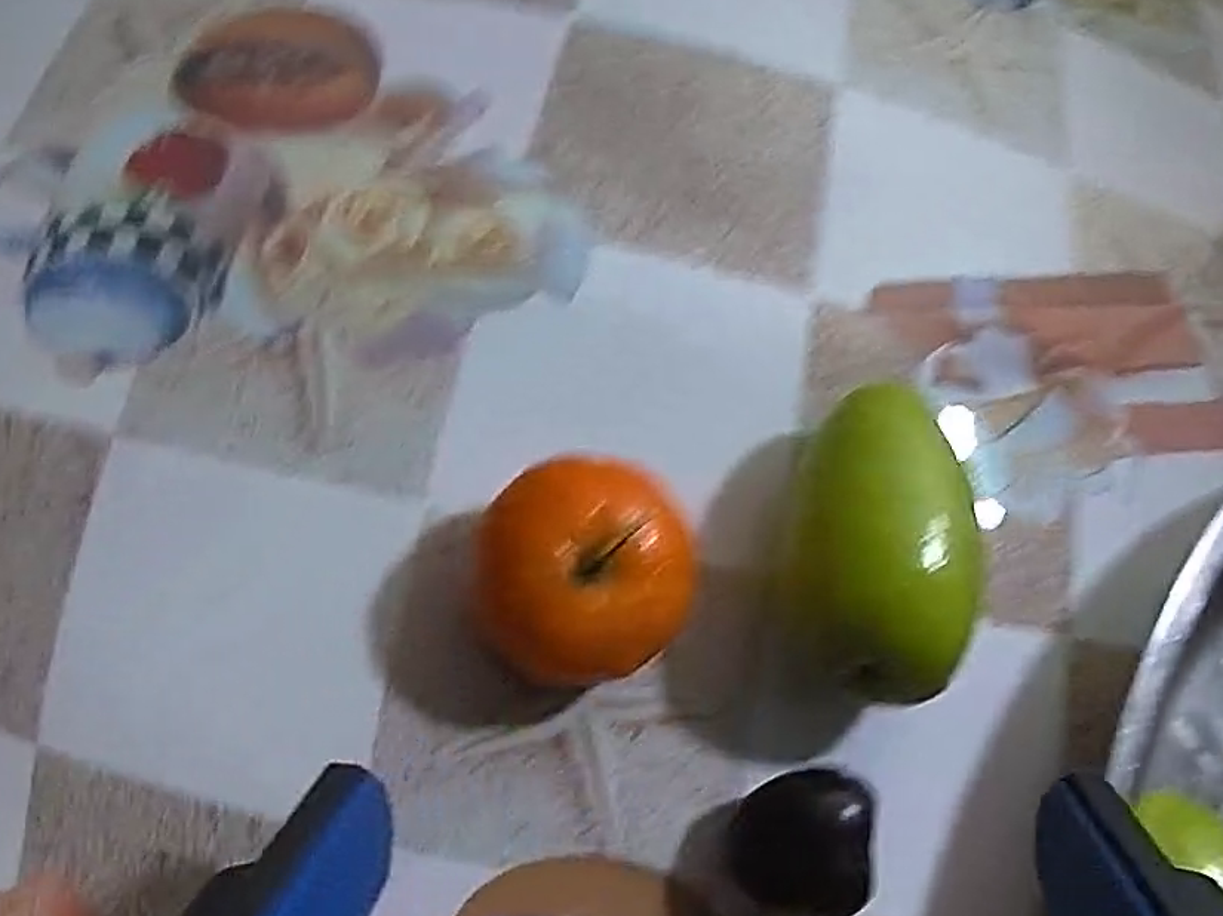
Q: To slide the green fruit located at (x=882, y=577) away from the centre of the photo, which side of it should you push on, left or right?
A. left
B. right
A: A
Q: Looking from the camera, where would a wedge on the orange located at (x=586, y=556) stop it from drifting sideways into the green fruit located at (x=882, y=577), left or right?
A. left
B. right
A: B
